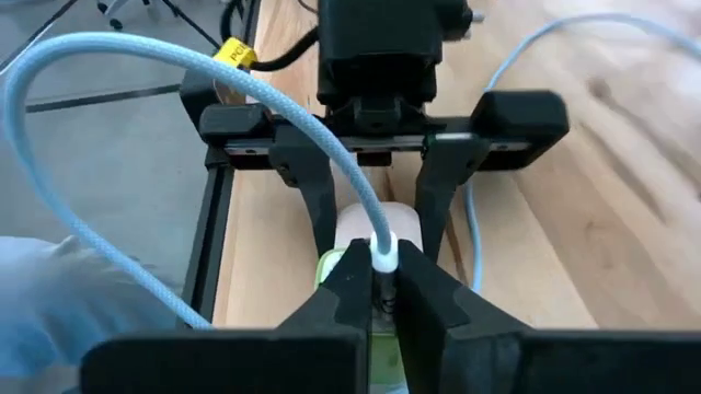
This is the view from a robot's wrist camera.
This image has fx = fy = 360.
Q: Tell me the distance from the viewpoint to the white plug at pixel (387, 258).
(A) 3.3cm
(B) 2.0cm
(C) 9.0cm
(D) 5.4cm
A: (C)
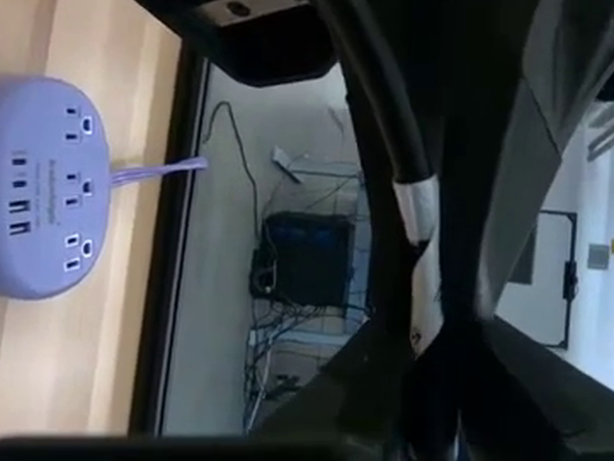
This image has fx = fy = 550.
Q: Tell me the distance from the viewpoint to point (240, 274).
(A) 281.4cm
(B) 497.2cm
A: (A)
